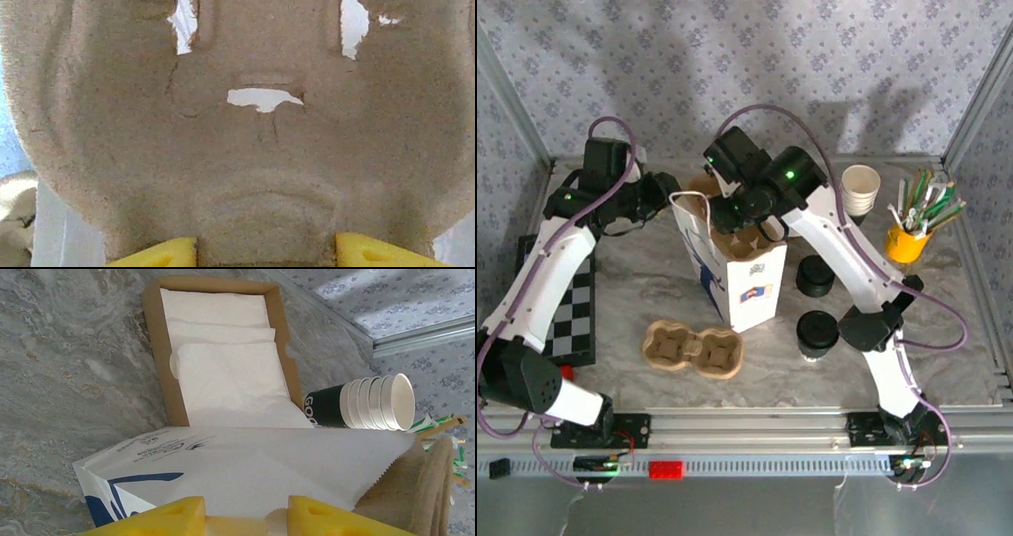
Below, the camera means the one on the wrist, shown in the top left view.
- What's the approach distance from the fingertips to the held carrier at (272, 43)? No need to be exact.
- 0.03 meters
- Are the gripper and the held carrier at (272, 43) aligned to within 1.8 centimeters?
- nope
